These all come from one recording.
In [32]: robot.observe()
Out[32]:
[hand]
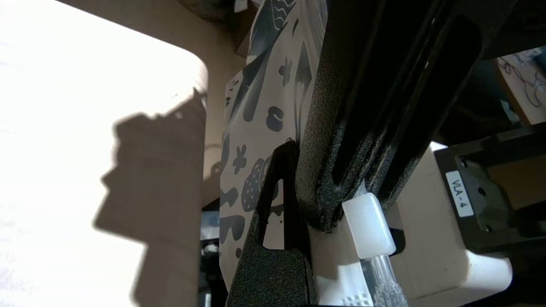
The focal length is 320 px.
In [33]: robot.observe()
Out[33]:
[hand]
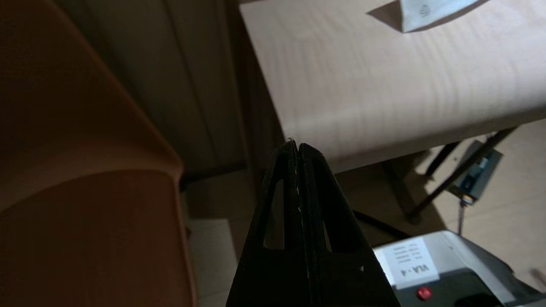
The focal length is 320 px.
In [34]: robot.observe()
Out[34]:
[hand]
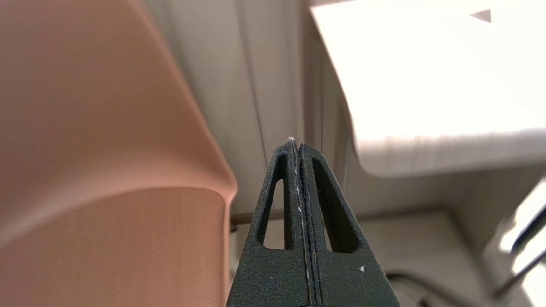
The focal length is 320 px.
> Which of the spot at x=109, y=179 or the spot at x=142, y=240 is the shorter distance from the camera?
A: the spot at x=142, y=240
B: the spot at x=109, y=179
A: the spot at x=142, y=240
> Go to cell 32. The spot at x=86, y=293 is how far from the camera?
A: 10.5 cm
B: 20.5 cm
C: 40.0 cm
B: 20.5 cm
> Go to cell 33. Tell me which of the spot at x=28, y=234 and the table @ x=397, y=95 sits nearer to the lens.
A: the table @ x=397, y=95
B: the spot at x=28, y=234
A: the table @ x=397, y=95
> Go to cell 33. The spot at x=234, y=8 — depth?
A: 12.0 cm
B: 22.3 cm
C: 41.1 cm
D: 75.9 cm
C: 41.1 cm
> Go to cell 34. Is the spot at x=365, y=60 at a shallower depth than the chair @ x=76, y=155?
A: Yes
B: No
A: Yes
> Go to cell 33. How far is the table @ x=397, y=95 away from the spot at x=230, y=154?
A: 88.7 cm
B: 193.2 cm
A: 88.7 cm
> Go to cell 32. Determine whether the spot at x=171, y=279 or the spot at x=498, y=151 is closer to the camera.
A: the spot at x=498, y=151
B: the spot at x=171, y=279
B: the spot at x=171, y=279
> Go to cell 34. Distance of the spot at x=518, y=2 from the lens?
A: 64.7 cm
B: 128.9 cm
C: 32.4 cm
C: 32.4 cm
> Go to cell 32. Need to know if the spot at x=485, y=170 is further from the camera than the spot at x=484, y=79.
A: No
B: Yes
A: No
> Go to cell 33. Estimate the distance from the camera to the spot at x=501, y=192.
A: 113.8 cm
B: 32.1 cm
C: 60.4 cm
A: 113.8 cm
